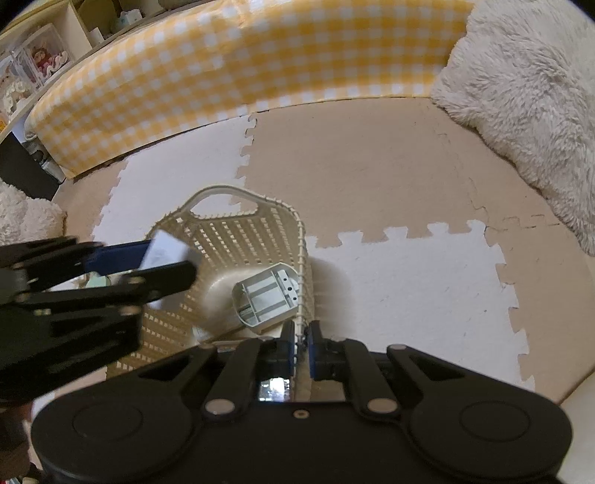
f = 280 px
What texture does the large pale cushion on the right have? Fluffy and shaggy
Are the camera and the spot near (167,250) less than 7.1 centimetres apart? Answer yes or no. No.
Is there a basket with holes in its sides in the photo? Yes, there is a cream basket with holes in its sides.
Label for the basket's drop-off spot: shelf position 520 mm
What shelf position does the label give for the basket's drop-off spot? The label gives a shelf position of 520 mm.
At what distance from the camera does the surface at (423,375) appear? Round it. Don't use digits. Seven centimetres.
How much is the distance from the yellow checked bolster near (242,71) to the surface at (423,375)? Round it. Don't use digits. Forty-five centimetres.
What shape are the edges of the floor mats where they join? The edges are shaped like interlocking jigsaw pieces.
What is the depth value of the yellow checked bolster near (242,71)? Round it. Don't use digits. Thirty-five centimetres.
